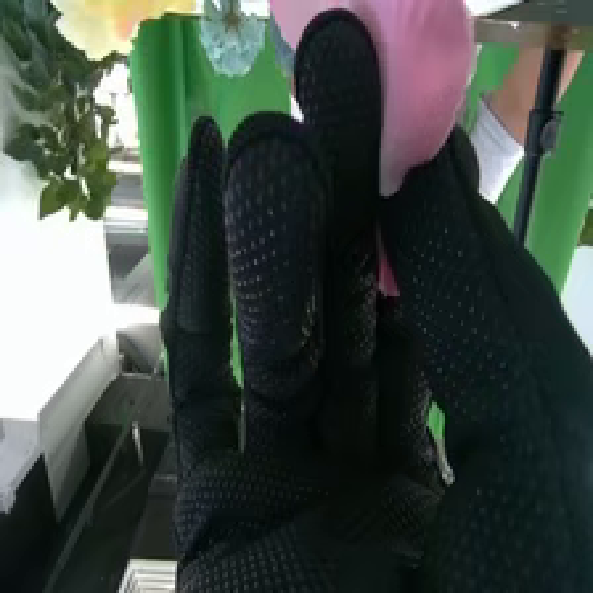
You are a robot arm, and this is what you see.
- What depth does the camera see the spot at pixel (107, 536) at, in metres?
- 2.375 metres
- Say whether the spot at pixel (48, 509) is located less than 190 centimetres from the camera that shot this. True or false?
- False
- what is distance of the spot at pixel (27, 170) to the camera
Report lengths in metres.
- 2.296 metres
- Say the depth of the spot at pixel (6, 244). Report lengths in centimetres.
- 217.0 centimetres
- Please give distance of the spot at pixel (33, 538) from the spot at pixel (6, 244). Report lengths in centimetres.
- 129.0 centimetres
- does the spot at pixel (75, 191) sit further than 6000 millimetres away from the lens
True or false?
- False
